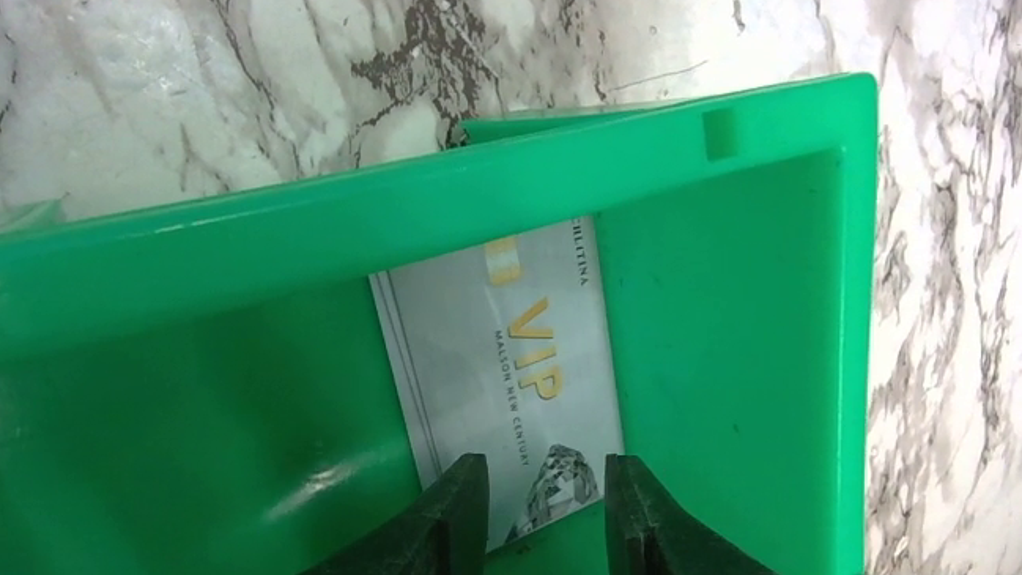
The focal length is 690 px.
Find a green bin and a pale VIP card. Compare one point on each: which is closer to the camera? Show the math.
Green bin: at (159, 451), depth: about 13.6 cm
Pale VIP card: at (493, 314), depth: about 16.6 cm
Depths: 13.6 < 16.6
Answer: green bin
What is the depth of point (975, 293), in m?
0.298
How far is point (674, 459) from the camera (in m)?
0.179
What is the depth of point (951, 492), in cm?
33.6
